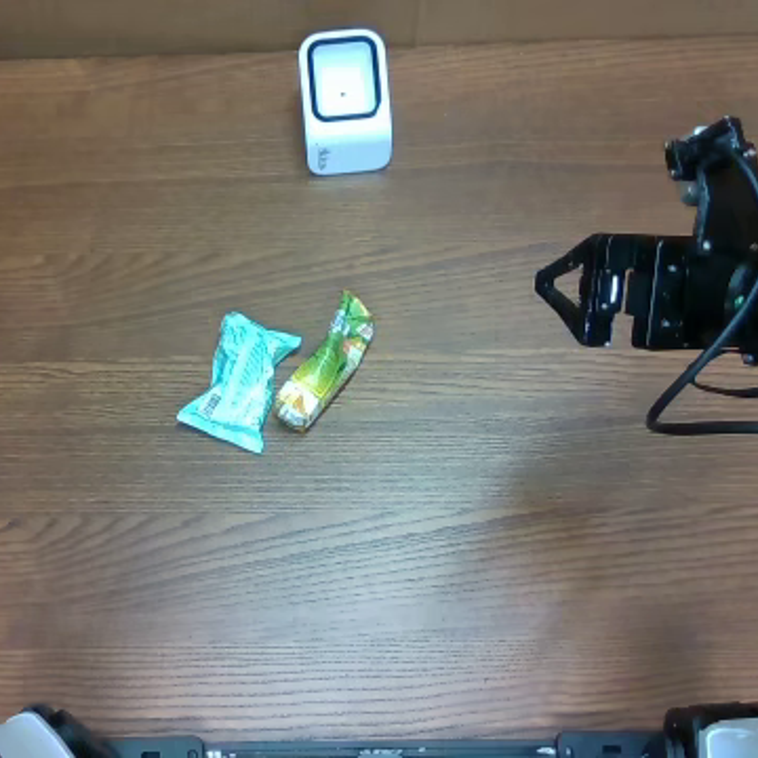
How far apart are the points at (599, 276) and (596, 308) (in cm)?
1.8
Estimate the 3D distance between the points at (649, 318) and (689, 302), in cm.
2.5
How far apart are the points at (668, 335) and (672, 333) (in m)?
0.004
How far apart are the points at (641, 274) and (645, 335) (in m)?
0.04
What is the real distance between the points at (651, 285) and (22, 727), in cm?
50.2
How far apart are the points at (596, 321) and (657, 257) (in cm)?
5.0
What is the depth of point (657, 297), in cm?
55.6
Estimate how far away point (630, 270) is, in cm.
56.6
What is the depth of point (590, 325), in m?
0.57
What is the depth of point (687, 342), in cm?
57.3
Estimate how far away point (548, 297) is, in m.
0.62
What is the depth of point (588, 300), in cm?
56.8
